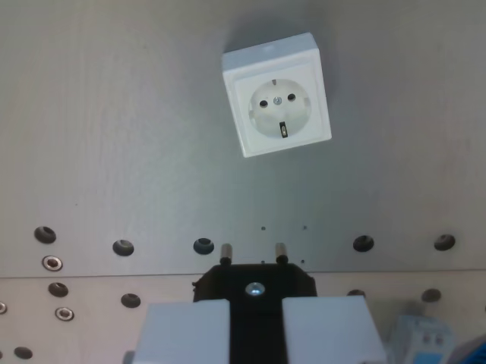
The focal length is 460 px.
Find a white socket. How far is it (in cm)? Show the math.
Location: (274, 83)
Endpoints: (266, 43), (289, 147)
Span in pixels = sqrt((289 - 266)^2 + (147 - 43)^2) = 107 px
Real span ≈ 7.3 cm
Distance = focal length * real span / span in pixels = 460 * 7.3 / 107 = 31.4 cm
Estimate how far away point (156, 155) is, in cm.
36.3
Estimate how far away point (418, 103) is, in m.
0.346
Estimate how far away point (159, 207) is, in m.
0.386
